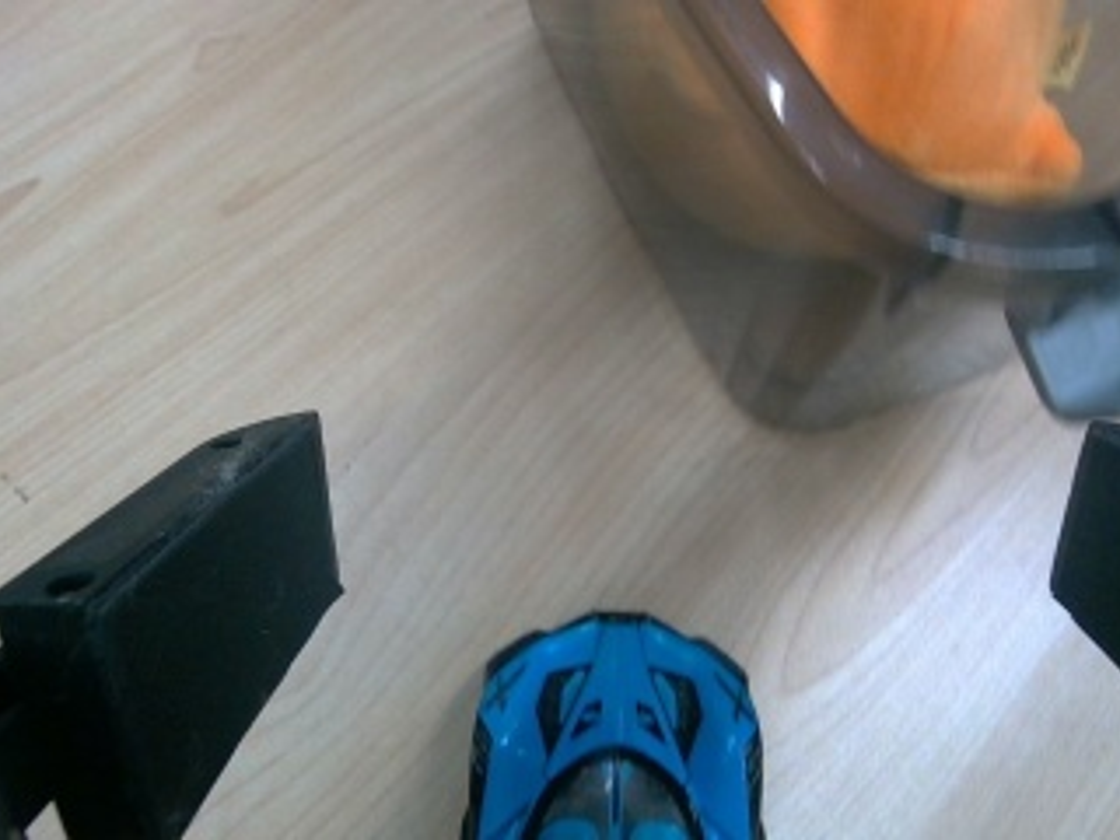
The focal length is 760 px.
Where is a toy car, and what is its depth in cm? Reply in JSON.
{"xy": [614, 726], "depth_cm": 17.4}
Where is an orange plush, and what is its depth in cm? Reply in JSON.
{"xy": [929, 64], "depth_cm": 16.1}
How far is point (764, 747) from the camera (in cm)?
19.5
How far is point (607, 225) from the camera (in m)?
0.247
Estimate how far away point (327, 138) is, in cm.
25.6
